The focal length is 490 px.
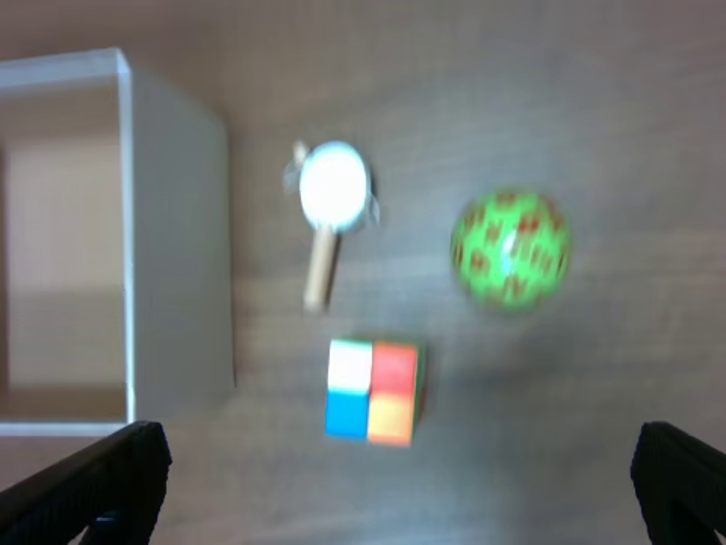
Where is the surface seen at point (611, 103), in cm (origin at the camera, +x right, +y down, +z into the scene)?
(15.4, -10.4, 29.2)

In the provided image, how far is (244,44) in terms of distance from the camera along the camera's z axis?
350mm

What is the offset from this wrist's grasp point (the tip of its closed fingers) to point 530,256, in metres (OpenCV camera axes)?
(0.077, -0.042, 0.143)

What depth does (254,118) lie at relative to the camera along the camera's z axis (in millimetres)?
346

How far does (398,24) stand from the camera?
1.065 ft

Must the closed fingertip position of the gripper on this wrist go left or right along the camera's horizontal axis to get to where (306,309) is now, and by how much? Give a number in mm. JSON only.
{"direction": "left", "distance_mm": 43}

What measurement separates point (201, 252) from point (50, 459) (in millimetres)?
211

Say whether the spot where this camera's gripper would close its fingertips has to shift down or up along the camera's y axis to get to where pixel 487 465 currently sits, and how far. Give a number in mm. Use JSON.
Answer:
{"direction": "down", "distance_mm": 86}

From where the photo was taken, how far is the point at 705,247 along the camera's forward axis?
27.7 cm

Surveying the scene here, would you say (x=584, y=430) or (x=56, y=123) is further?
(x=56, y=123)

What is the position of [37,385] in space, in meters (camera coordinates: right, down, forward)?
(-0.242, 0.084, 0.379)

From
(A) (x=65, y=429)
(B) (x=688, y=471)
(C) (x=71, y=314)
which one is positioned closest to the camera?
(B) (x=688, y=471)

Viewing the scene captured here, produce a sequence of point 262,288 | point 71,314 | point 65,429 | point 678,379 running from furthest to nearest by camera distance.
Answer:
point 71,314
point 262,288
point 678,379
point 65,429

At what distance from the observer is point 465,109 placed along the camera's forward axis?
0.31m

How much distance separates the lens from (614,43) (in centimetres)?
29.2

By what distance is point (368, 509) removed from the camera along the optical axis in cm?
31.9

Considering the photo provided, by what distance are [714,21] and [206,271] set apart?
34.6 cm

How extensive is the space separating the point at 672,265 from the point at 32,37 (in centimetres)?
48.7

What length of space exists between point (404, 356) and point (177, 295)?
131 millimetres

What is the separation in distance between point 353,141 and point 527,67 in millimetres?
121

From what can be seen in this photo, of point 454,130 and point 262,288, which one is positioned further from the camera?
point 262,288

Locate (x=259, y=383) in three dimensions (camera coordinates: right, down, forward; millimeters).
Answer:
(-70, 76, 340)

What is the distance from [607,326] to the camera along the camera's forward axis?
28.9cm

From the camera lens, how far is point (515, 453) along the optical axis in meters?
0.30

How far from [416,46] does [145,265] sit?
0.22m

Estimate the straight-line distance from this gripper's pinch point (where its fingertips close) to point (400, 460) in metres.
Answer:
0.24
